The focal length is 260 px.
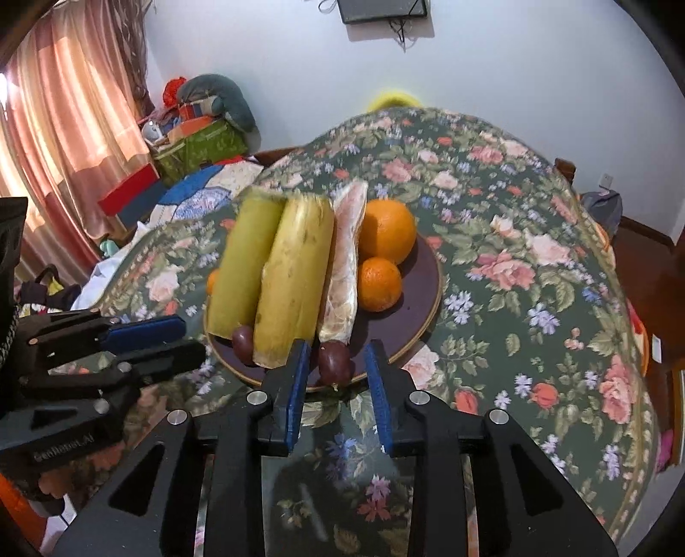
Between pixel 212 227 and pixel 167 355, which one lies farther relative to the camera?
pixel 212 227

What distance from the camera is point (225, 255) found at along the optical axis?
0.177m

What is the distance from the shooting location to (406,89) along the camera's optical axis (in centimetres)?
101.7

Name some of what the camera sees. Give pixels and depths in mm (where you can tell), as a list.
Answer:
- small tangerine (379, 284): 172 mm
- pale peeled pomelo segment (345, 262): 163 mm
- floral tablecloth (513, 256): 210 mm
- white wall (513, 64)

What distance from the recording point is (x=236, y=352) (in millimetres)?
165

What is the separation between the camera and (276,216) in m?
0.171

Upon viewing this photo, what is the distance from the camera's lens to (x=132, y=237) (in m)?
0.843

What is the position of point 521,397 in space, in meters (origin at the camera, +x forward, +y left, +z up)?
(0.127, -0.120, -0.073)

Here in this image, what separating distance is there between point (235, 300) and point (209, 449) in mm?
118

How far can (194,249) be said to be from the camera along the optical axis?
0.291 metres

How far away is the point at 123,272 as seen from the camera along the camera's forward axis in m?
0.351

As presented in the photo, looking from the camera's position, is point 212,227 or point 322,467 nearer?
point 322,467

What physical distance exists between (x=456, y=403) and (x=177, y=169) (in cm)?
176.8

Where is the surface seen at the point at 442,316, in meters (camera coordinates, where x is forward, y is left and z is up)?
(0.175, -0.076, -0.023)

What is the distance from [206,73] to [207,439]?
6.615ft

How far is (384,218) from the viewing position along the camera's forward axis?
0.188 metres

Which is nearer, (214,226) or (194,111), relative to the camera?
(214,226)

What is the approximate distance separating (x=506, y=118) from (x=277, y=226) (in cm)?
138.2
